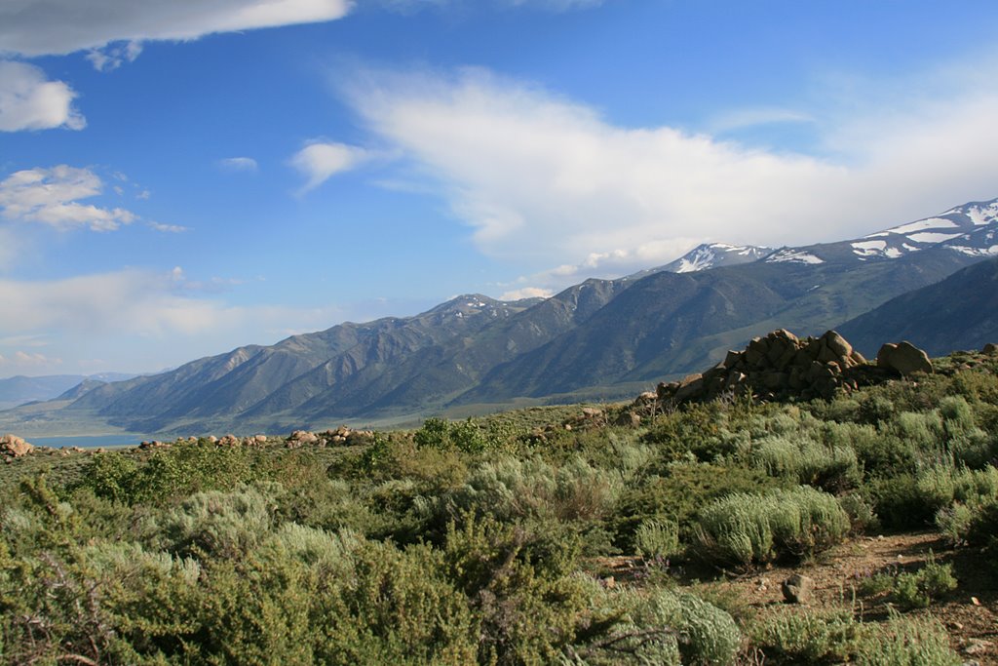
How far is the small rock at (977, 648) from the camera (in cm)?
433.2
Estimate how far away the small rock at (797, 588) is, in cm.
547.7
